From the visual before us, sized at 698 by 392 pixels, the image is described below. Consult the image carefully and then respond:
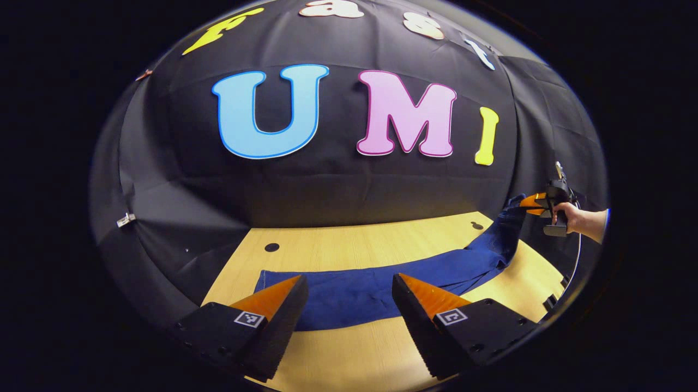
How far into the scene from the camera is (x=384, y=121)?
43.8 cm

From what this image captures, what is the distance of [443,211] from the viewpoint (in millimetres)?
645

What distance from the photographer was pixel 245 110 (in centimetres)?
35.1

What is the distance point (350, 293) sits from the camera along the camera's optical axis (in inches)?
13.62

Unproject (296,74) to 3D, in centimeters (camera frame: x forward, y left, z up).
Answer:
(33.3, 13.8, 38.5)

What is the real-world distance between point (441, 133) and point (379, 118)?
219 mm

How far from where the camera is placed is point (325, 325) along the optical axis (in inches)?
10.39

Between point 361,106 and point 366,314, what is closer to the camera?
point 366,314

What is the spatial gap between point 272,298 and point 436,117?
61.7 centimetres

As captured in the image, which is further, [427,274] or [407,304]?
[427,274]

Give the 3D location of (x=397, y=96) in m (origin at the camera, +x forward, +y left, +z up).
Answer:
(0.406, -0.143, 0.343)

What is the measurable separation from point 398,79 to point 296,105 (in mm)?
309

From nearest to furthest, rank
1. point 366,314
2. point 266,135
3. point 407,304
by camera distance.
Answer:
point 407,304
point 366,314
point 266,135

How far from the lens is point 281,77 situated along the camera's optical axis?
12.99 inches

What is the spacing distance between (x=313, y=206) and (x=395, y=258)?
1.031ft

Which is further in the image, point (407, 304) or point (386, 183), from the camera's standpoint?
point (386, 183)

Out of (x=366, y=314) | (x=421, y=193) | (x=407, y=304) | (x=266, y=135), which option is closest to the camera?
(x=407, y=304)

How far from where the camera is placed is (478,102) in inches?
16.70

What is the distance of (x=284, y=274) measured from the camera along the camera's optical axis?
395 mm

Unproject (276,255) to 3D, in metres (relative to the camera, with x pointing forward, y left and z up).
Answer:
(0.470, 0.218, -0.185)

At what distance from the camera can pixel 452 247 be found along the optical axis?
1.618 ft

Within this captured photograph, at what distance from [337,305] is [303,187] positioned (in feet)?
1.246

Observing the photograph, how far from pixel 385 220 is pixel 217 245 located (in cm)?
67.1
